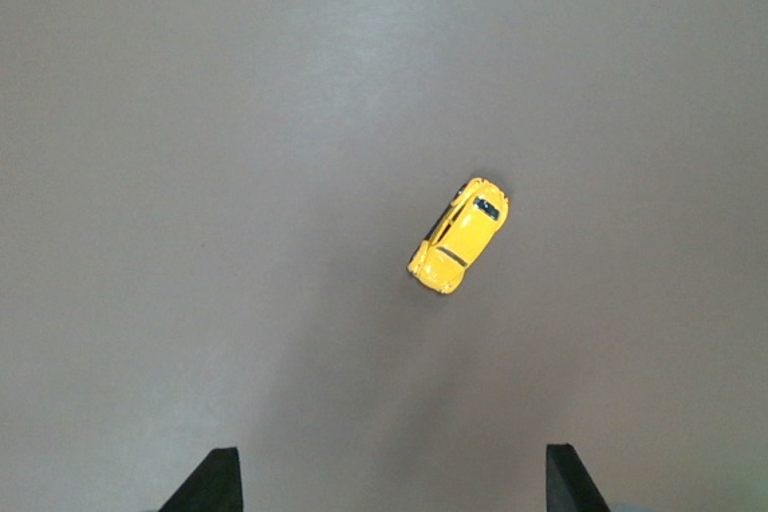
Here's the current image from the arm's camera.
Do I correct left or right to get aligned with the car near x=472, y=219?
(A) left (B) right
B
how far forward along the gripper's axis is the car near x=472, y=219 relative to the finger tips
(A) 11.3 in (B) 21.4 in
A
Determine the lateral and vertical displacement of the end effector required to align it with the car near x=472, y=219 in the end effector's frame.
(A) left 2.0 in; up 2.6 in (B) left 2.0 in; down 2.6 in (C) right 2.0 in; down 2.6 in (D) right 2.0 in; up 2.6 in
D
